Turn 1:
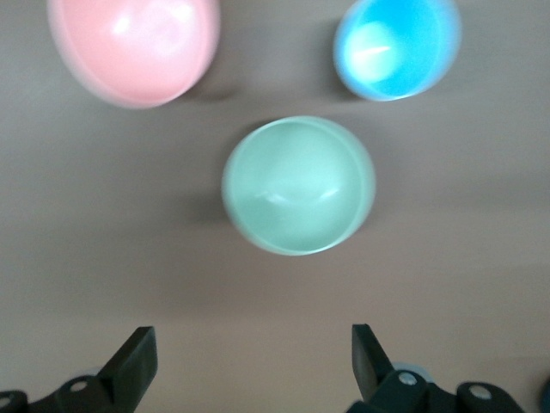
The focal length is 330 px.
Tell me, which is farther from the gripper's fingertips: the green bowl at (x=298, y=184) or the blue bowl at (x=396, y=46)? The blue bowl
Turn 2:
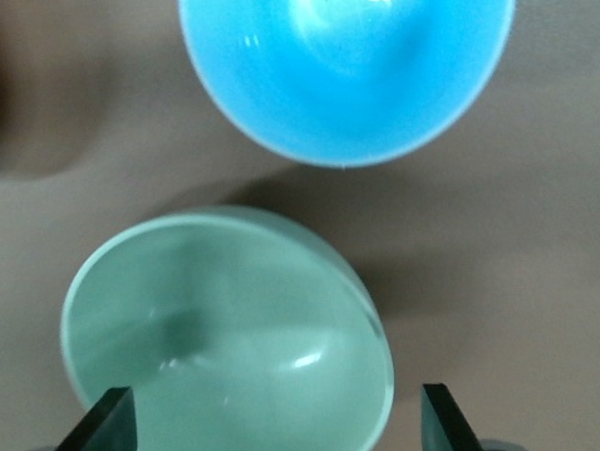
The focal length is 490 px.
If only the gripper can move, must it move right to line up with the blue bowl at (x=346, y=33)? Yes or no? Yes
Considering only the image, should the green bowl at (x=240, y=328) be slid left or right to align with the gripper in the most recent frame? Right
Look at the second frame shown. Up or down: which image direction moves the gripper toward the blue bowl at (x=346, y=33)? Up
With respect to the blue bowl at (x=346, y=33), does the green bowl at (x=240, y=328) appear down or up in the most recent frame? Down
